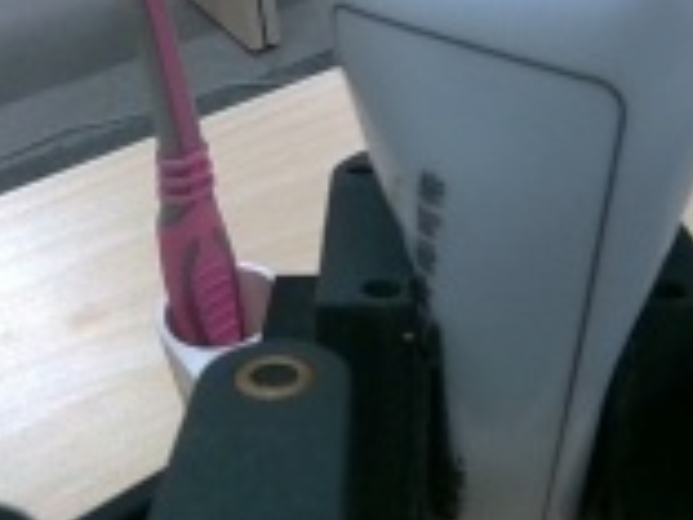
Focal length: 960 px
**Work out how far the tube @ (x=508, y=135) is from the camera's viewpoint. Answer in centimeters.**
Estimated at 6.9 centimeters.

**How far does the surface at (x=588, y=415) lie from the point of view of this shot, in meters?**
Roughly 0.078 meters.

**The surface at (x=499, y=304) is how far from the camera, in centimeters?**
That's 7.6 centimeters.

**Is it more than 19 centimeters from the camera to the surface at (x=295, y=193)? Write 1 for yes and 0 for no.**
1

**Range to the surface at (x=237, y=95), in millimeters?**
That's 1656 millimeters.

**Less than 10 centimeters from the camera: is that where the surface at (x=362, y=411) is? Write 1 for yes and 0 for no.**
1

